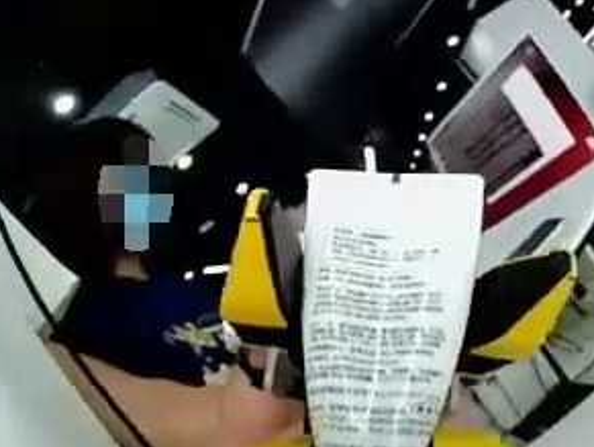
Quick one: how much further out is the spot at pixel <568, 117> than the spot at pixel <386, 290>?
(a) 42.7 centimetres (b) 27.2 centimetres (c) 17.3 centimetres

(a)

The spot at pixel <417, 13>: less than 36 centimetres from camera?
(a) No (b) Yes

(a)

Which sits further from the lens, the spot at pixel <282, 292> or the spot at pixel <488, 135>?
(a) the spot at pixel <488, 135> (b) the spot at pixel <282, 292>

(a)

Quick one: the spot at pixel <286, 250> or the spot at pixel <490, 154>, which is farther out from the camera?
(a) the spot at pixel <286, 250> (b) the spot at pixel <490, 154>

(b)

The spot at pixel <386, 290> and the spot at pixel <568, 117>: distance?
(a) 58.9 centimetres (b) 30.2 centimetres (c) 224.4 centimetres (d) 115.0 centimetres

(a)

